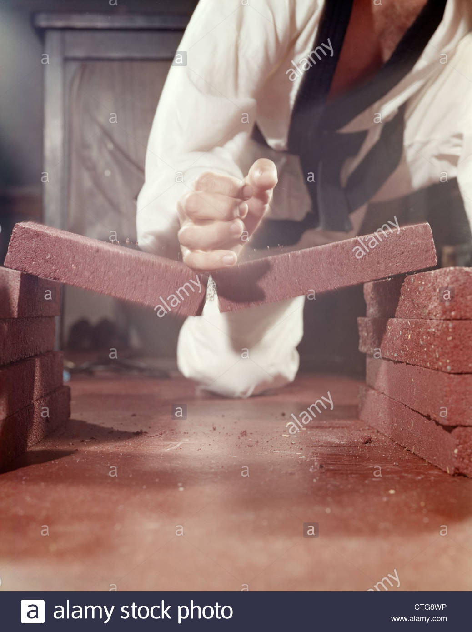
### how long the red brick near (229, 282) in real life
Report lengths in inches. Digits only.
15.0

